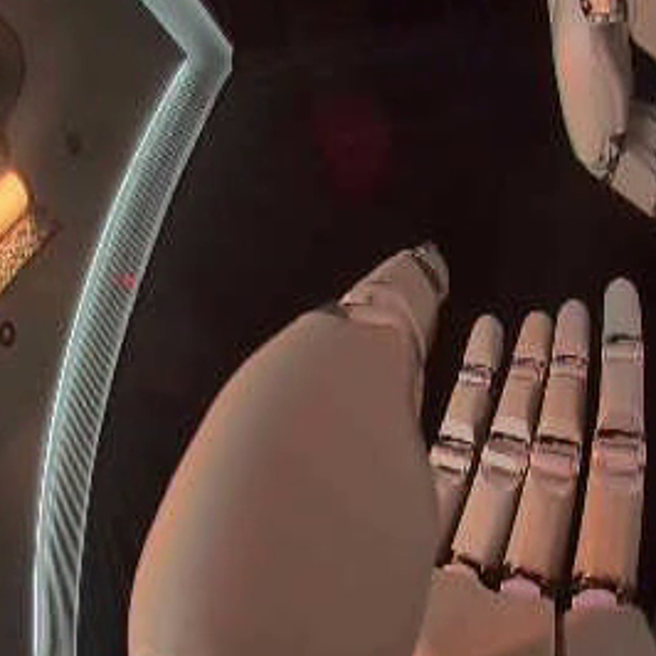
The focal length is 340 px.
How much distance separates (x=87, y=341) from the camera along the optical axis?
123.2cm

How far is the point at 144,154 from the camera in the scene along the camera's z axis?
1417 mm

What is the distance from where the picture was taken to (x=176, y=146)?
1.484 meters

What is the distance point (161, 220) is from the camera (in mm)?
1423

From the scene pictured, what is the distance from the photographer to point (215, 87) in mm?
1602

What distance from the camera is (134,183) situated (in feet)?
4.538

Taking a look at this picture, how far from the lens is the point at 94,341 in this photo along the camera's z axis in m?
1.249

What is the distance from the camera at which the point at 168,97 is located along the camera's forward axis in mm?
1491
